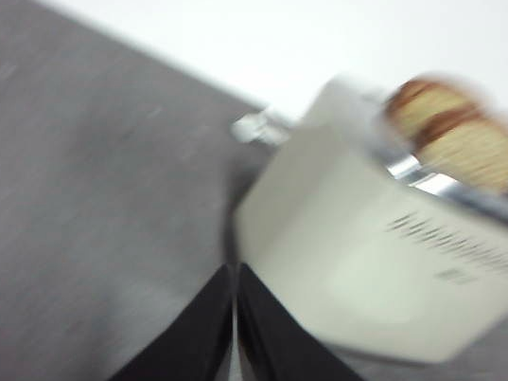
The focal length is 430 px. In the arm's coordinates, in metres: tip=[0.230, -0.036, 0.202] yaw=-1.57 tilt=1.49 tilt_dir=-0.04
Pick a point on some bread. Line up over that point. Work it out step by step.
Bread: at (482, 154)
Spot straight below the gripper: below the picture
Gap right in the picture ≈ 0.191 m
Gap up in the picture ≈ 0.205 m
Picture right, in the arm's axes = (cos(yaw), sin(yaw)) = (cos(-1.57), sin(-1.57)) = (0.001, -1.000)
Picture up, in the arm's axes = (-sin(yaw), cos(yaw)) = (1.000, 0.001)
Move = gap right × picture right + gap up × picture up = 0.191 × (0.001, -1.000) + 0.205 × (1.000, 0.001) = (0.205, -0.191) m
New position = tip + move = (0.230, -0.036) + (0.205, -0.191) = (0.435, -0.227) m
Distance to move = √(0.205² + (-0.191)²) = 0.280 m
Lined up already (within 0.02 m)? 0.280 ≥ 0.02, so no
